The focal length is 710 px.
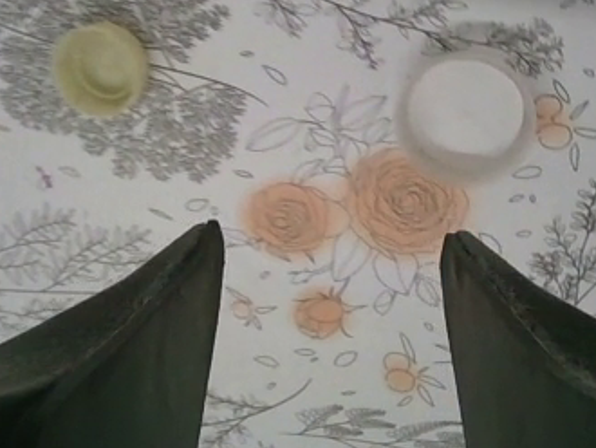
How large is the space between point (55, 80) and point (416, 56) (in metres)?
0.125

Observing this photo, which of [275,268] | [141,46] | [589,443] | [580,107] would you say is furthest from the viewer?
[275,268]

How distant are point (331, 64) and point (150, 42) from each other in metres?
0.061

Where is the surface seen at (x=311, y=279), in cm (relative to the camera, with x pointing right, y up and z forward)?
(0.5, -1.9, 25.6)

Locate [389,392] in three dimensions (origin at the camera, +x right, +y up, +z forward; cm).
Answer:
(3.4, -6.2, 27.0)

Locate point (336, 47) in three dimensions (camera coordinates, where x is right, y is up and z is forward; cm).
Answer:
(1.2, 5.5, 21.6)

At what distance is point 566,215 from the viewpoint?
0.727 feet

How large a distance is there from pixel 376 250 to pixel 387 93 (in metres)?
0.056

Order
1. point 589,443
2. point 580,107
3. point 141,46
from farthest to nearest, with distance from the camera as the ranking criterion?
1. point 141,46
2. point 580,107
3. point 589,443

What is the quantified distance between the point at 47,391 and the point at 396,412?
0.222 meters

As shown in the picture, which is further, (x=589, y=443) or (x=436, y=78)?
(x=436, y=78)

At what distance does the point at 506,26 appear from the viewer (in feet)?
0.657

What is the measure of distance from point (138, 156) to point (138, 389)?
170 mm

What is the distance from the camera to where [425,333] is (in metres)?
0.254

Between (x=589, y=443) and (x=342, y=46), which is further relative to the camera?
(x=342, y=46)

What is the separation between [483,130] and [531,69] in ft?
0.079

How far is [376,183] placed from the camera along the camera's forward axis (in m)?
0.233

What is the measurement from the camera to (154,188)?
10.08 inches

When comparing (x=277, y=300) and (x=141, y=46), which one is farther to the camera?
(x=277, y=300)

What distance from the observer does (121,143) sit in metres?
0.251

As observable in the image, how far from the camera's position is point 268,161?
240mm

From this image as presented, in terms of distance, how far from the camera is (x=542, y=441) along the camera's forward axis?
0.252ft

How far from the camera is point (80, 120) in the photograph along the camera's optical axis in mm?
251
